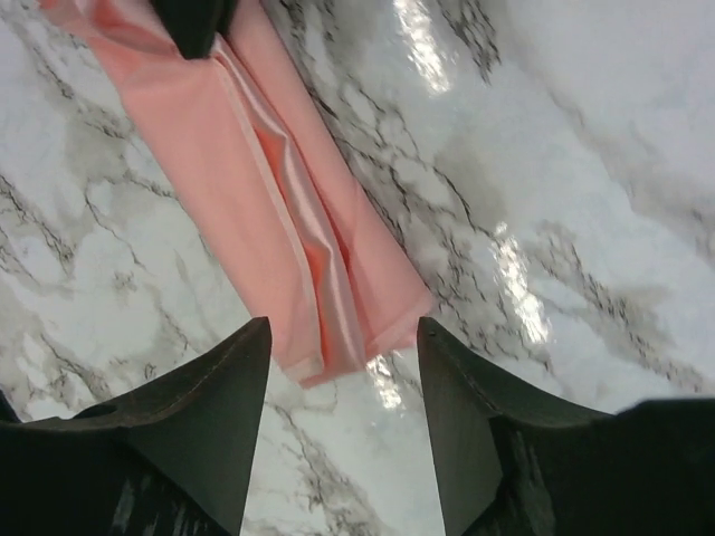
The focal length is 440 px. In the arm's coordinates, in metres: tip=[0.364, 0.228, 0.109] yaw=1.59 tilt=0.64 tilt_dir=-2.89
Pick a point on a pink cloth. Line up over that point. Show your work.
Pink cloth: at (235, 131)
Where the gripper would land: (371, 276)
Offset right in the picture ≈ -0.070 m
Offset up in the picture ≈ 0.069 m
Picture right, in the arm's axes = (cos(yaw), sin(yaw)) = (cos(1.59), sin(1.59)) = (-0.019, 1.000)
Picture up, in the arm's axes = (-sin(yaw), cos(yaw)) = (-1.000, -0.019)
Move = offset right × picture right + offset up × picture up = -0.070 × (-0.019, 1.000) + 0.069 × (-1.000, -0.019) = (-0.068, -0.071) m
Target = tip + move = (0.364, 0.228) + (-0.068, -0.071) = (0.296, 0.157) m
Distance to move = √((-0.068)² + (-0.071)²) = 0.098 m
Lined up before the move (within 0.02 m)? 0.098 ≥ 0.02, so no
